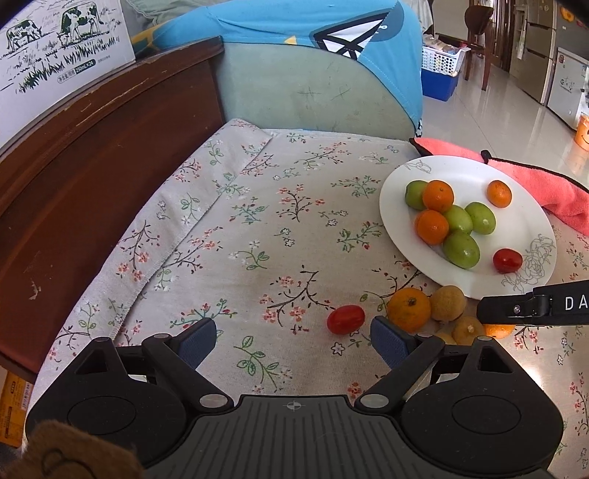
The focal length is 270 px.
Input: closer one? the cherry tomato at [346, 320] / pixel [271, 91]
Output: the cherry tomato at [346, 320]
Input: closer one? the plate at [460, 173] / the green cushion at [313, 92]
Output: the plate
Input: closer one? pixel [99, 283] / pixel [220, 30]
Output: pixel [99, 283]
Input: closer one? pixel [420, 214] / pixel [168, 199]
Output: pixel [420, 214]
